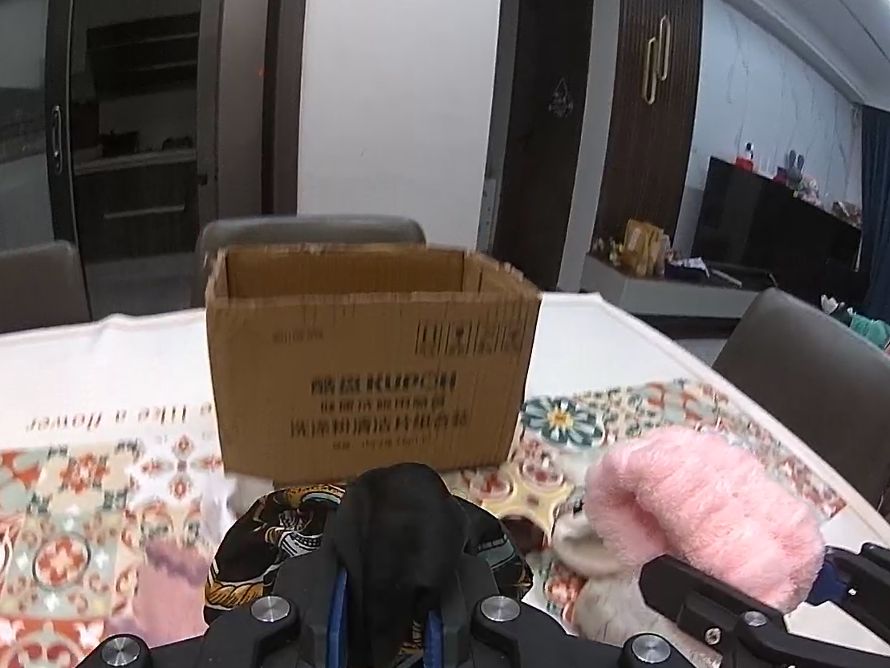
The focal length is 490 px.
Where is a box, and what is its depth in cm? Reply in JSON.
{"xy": [351, 360], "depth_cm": 32.8}
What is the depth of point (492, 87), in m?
1.315
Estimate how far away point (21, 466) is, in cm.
36.2
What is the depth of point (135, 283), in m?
2.832
